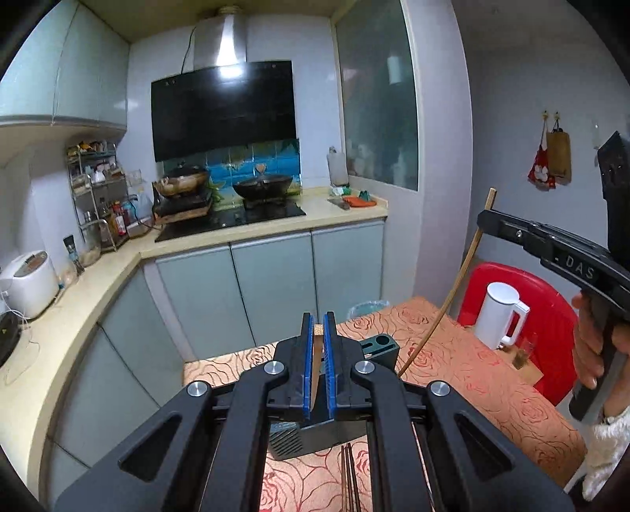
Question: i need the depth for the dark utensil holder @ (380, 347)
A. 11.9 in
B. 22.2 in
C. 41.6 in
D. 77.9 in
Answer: A.

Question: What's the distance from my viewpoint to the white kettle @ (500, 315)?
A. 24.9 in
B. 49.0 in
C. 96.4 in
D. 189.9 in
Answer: A.

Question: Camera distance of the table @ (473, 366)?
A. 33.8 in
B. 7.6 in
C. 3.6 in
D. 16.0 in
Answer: D.

